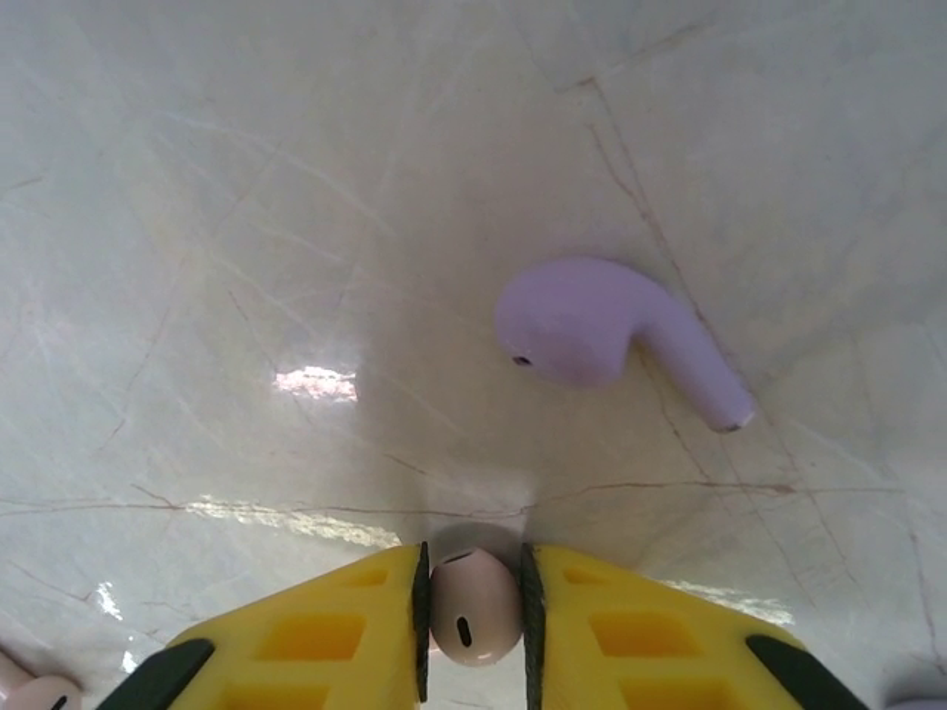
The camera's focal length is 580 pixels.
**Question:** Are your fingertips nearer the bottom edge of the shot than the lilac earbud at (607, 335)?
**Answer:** yes

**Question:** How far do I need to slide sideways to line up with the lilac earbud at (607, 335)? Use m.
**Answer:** right by 0.014 m

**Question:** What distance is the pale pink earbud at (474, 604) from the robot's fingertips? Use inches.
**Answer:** 0.3 in

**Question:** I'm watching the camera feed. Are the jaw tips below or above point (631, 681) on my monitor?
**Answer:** above

